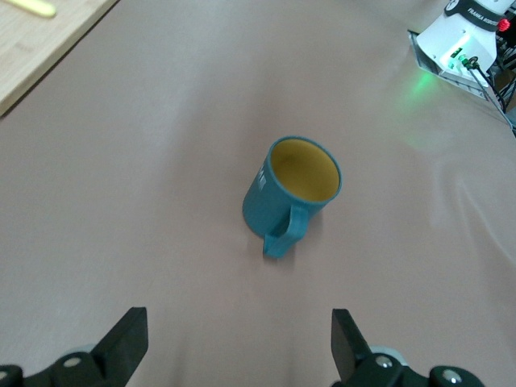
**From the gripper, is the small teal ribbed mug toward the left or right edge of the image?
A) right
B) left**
A)

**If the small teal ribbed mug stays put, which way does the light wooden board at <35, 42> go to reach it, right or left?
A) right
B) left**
A)

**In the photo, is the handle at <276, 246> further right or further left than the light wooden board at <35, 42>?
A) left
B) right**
B)

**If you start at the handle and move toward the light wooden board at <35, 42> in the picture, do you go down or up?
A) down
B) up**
B)

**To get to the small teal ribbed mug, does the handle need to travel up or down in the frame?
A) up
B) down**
A)

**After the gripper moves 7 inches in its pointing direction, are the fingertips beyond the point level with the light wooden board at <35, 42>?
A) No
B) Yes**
A)

